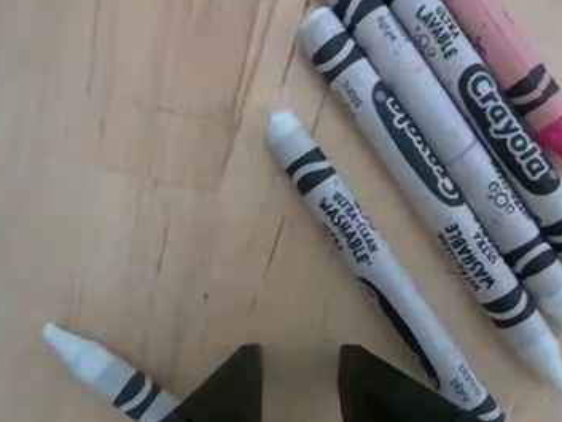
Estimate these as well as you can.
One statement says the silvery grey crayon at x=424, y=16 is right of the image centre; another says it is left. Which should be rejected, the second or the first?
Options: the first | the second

the second

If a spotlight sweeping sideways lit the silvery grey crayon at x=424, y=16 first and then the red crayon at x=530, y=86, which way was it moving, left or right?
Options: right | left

right

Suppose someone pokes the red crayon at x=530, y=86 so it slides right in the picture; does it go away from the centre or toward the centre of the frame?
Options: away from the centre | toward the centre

away from the centre

